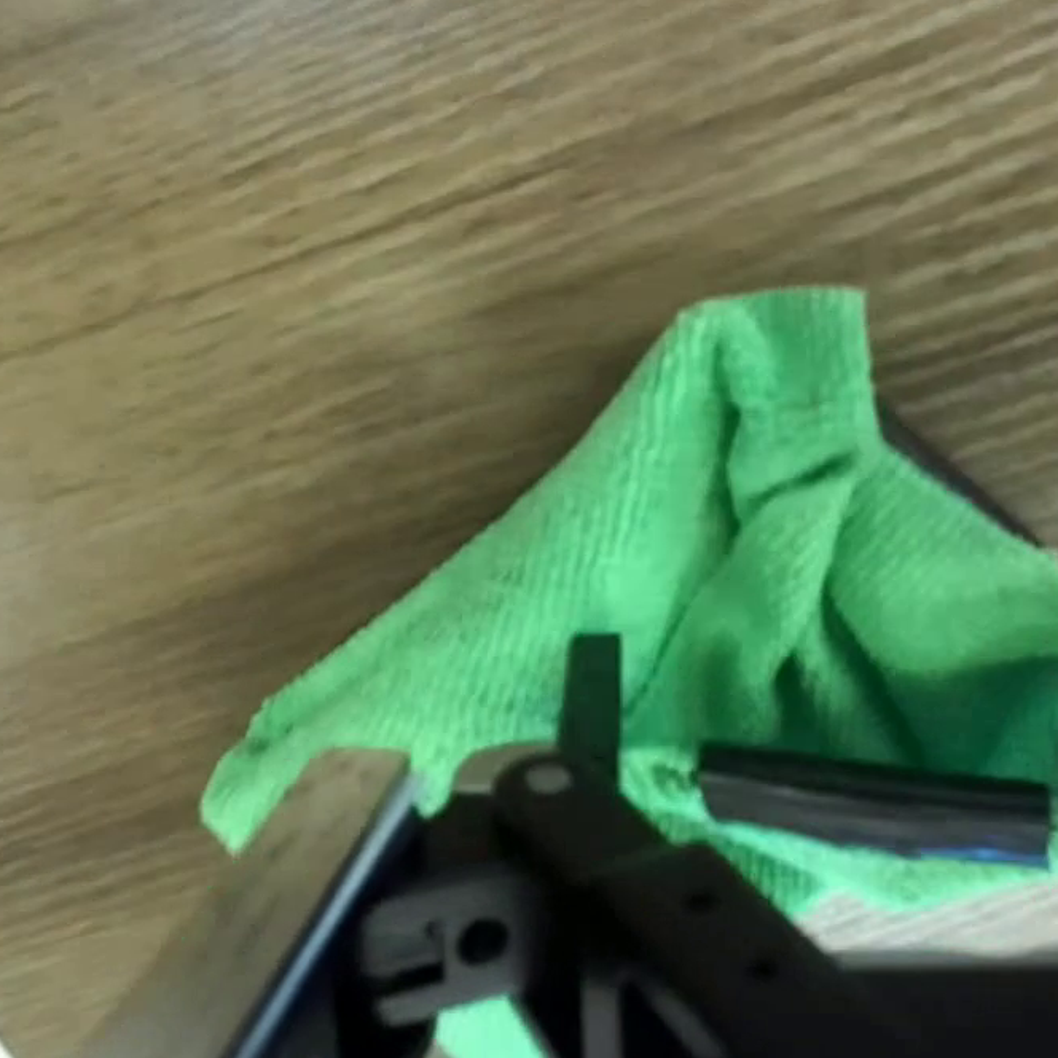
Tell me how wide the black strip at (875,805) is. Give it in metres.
~0.011 metres
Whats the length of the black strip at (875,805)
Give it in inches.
~1.8 inches
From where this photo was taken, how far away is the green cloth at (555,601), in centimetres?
~16.5 centimetres
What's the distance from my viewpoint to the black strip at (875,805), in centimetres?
~15.4 centimetres
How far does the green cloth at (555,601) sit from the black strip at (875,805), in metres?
~0.052 metres
